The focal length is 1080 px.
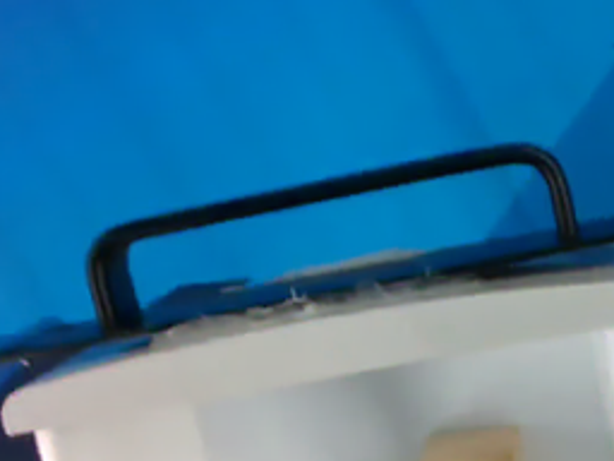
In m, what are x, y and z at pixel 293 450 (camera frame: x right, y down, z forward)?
(-0.005, 0.074, 0.365)

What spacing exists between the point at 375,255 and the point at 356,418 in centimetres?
11.2

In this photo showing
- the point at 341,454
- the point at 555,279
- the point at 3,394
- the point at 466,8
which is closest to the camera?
the point at 555,279

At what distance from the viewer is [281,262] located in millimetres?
467

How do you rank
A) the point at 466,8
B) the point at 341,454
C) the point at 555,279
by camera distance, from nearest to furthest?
the point at 555,279 < the point at 341,454 < the point at 466,8

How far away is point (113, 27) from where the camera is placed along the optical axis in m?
0.468

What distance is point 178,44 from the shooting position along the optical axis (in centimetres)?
46.2

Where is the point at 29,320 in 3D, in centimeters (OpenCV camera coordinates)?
(-12.0, 4.0, 50.0)

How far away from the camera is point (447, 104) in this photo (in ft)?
1.437

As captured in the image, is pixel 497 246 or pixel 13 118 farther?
pixel 13 118

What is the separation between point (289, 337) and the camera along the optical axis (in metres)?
0.273

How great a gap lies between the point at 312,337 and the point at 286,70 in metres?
0.203

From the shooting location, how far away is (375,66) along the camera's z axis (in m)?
0.443

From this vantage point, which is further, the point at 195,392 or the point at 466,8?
the point at 466,8

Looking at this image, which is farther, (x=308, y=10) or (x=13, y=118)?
(x=13, y=118)

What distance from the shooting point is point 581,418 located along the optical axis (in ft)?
1.106

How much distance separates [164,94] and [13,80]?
0.064 meters

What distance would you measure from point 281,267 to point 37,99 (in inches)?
4.79

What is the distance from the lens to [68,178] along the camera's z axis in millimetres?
484

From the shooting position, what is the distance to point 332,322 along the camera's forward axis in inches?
10.62

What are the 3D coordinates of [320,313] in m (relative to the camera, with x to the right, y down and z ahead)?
(0.003, 0.021, 0.277)

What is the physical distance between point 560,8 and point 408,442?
0.182m

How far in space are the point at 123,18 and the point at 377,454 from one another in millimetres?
215
